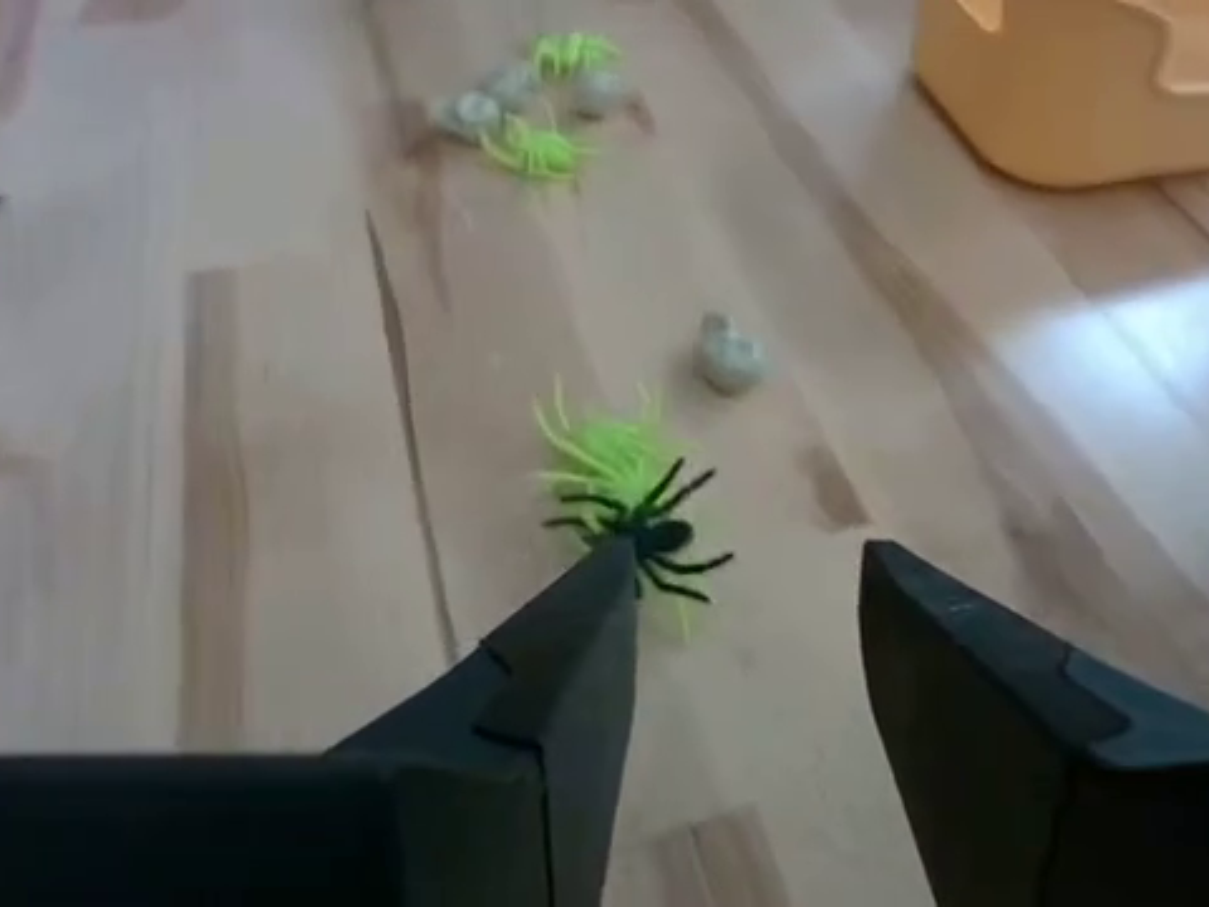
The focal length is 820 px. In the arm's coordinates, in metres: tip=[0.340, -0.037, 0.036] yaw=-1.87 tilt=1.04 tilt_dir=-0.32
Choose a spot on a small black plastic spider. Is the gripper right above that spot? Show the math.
Small black plastic spider: at (661, 532)
Going straight down, the gripper lands at: (740, 708)
Error right in the picture: about -0.014 m
Error up in the picture: about 0.032 m
Picture right, in the arm's axes = (cos(yaw), sin(yaw)) = (cos(-1.87), sin(-1.87)) = (-0.295, -0.956)
Picture up, in the arm's axes = (-sin(yaw), cos(yaw)) = (0.956, -0.295)
Move = error right * picture right + error up * picture up = -0.014 * (-0.295, -0.956) + 0.032 * (0.956, -0.295) = (0.035, 0.004) m
Goal = tip + move = (0.340, -0.037) + (0.035, 0.004) = (0.375, -0.033) m
Length of the move = sqrt(0.035^2 + 0.004^2) = 0.035 m
Lined up (within 0.02 m)? 0.035 >= 0.02, so no
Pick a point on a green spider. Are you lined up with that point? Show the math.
Green spider: at (578, 51)
Going straight down, the gripper lands at: (740, 708)
Error right in the picture: about -0.045 m
Error up in the picture: about 0.211 m
Picture right, in the arm's axes = (cos(yaw), sin(yaw)) = (cos(-1.87), sin(-1.87)) = (-0.295, -0.956)
Picture up, in the arm's axes = (-sin(yaw), cos(yaw)) = (0.956, -0.295)
Move = error right * picture right + error up * picture up = -0.045 * (-0.295, -0.956) + 0.211 * (0.956, -0.295) = (0.215, -0.019) m
Goal = tip + move = (0.340, -0.037) + (0.215, -0.019) = (0.555, -0.056) m
Length of the move = sqrt(0.215^2 + (-0.019)^2) = 0.216 m
Lined up (within 0.02 m)? 0.216 >= 0.02, so no
